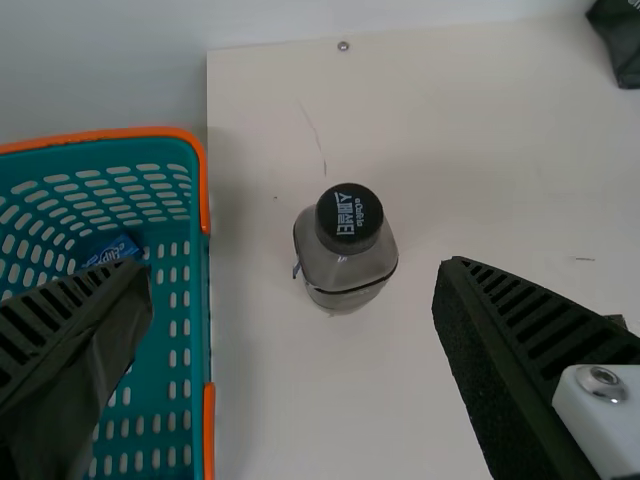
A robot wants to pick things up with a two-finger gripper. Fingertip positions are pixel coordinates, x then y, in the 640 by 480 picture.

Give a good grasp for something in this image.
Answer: [[334, 301], [345, 179]]

